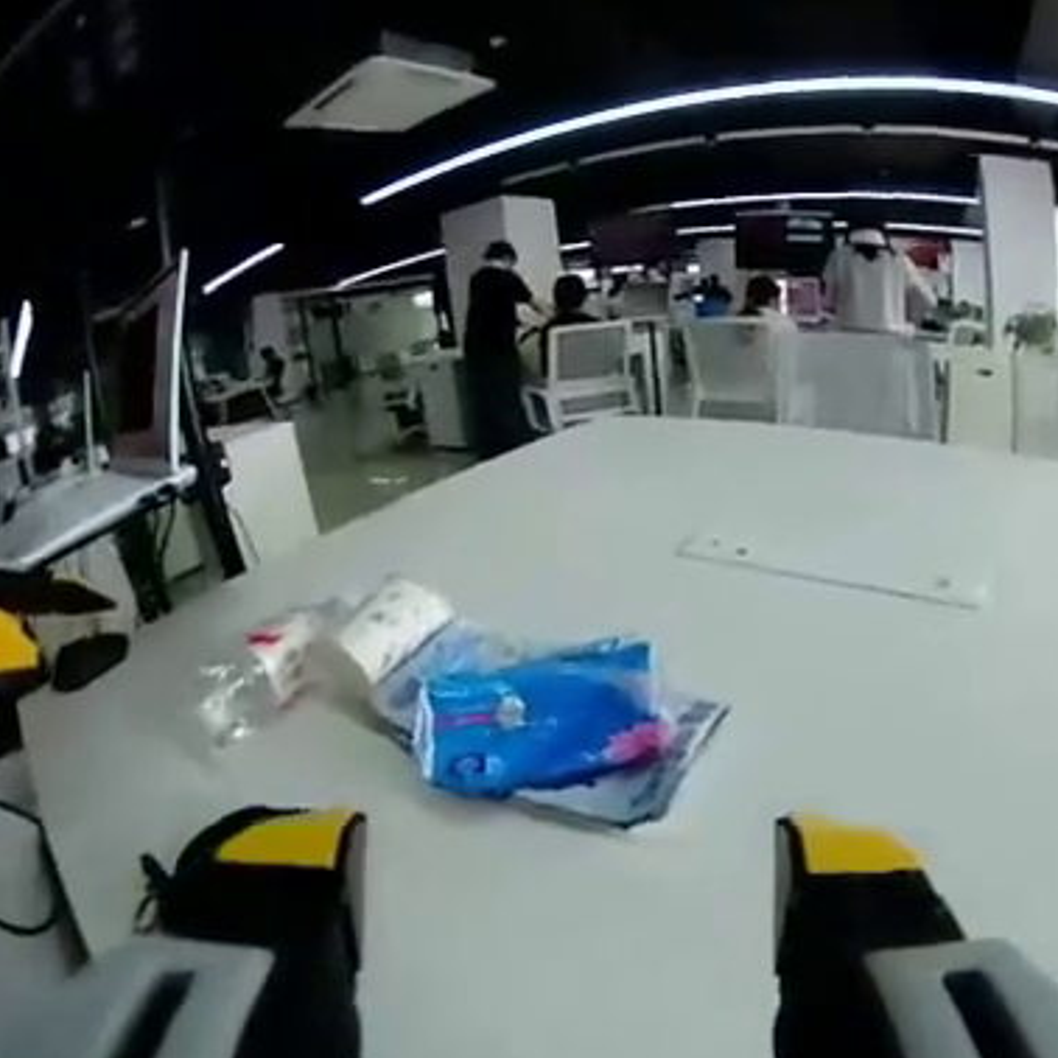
I'm trying to tell which is farther from the camera, the white strip near (270, 250) or the blue packet near (544, 723).
Answer: The white strip.
Please tell me how long the blue packet near (544, 723) is. I need it in centimeters. A rough figure will do.
Answer: 14 centimetres, roughly.
Checking: how far is the white strip near (270, 250) from the blue packet near (544, 723) in centimeters? A rough figure will do.
Answer: 617 centimetres
